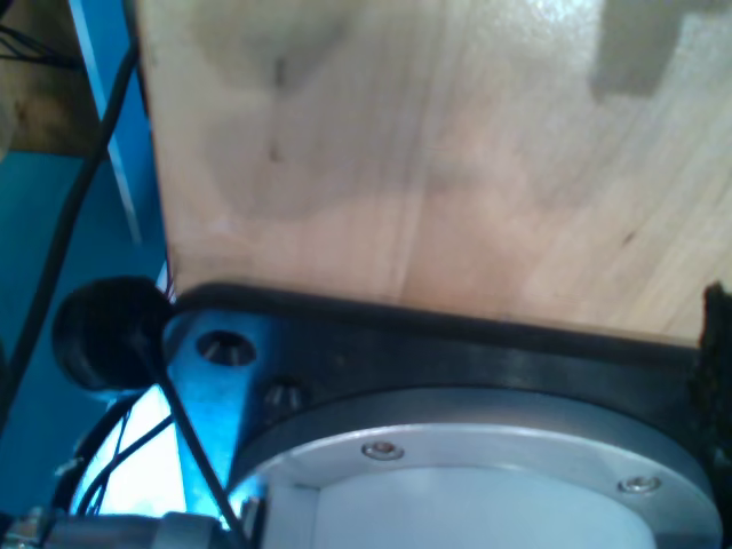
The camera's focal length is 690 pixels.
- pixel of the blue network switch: blue network switch not visible
- sensor-to-pixel (602,518) distance: 14.1 centimetres
- pixel (337,248) z-depth: 10.7 centimetres
- the pale wooden board near (435,150) / pixel (76,355) distance: 7.2 centimetres
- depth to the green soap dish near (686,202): no green soap dish visible
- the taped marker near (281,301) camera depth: taped marker not visible
